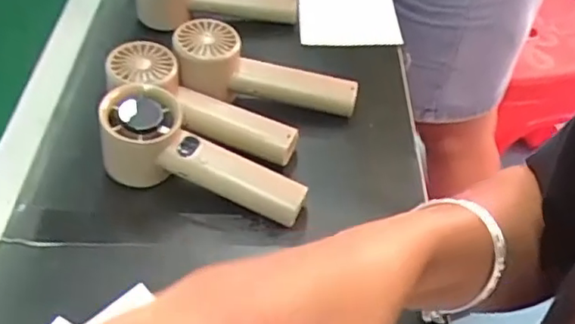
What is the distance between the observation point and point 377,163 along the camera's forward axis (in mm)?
521

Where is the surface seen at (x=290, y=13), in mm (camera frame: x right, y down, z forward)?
(3, -148, 598)

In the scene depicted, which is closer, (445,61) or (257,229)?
(257,229)

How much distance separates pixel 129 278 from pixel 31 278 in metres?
0.067

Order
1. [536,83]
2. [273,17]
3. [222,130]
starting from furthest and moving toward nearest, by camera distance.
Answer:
[536,83]
[273,17]
[222,130]

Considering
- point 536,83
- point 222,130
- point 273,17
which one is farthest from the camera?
point 536,83

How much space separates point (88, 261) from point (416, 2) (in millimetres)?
526

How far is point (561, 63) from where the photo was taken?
1.081 meters

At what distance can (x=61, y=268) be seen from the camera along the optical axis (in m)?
0.411

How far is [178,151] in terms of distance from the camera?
1.413 feet

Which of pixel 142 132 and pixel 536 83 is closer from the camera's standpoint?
pixel 142 132

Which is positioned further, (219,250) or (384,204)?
(384,204)

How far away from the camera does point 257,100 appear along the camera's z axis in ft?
1.640

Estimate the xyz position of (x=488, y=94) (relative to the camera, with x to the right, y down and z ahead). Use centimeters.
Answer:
(29.4, -9.9, 88.0)

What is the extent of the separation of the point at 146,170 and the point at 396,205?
0.234m

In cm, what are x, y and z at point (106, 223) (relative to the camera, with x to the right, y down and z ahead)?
(-13.2, 4.5, 43.7)

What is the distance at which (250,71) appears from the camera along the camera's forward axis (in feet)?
1.653

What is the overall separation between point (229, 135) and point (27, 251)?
168 mm

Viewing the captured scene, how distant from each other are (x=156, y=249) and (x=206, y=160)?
7.2 cm

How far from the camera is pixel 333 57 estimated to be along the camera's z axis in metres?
0.574

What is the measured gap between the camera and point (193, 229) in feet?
1.440

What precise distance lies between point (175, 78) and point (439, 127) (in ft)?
1.742

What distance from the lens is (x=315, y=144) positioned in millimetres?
502
